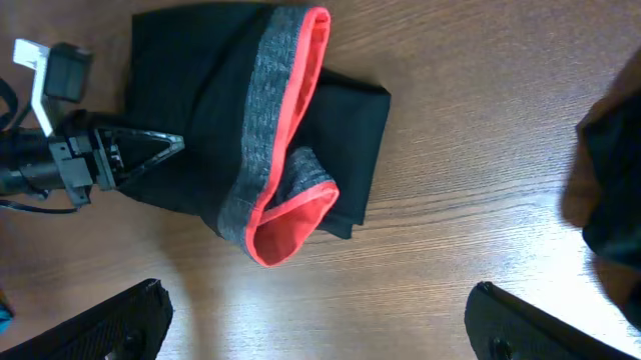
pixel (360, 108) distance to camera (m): 0.292
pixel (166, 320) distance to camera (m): 0.097
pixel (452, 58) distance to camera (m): 0.273
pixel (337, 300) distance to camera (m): 0.362
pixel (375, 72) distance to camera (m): 0.291
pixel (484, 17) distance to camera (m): 0.260
